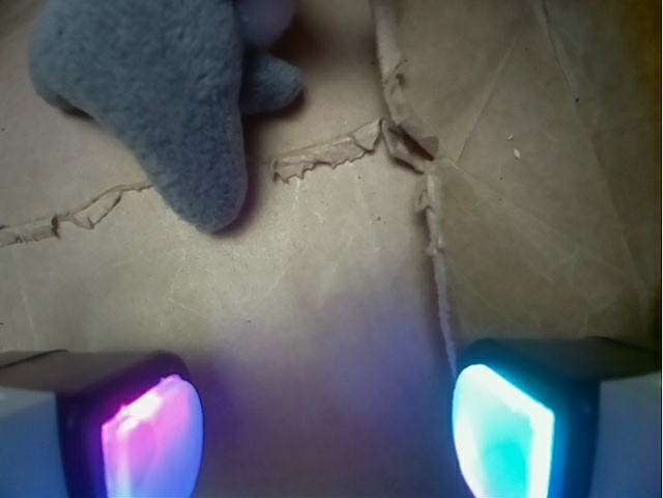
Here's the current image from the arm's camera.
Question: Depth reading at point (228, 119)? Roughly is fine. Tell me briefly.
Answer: Roughly 6 cm.

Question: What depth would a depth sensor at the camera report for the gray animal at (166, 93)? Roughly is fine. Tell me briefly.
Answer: Maybe 5 cm.

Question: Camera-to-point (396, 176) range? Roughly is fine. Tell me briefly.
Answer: Approximately 8 cm.

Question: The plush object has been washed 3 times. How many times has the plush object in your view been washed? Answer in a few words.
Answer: 3 times

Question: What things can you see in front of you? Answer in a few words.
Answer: Plush object, creased brown paper, two glowing fingertips

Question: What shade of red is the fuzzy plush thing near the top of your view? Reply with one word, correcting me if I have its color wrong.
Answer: Gray

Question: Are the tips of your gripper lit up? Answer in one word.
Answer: Yes

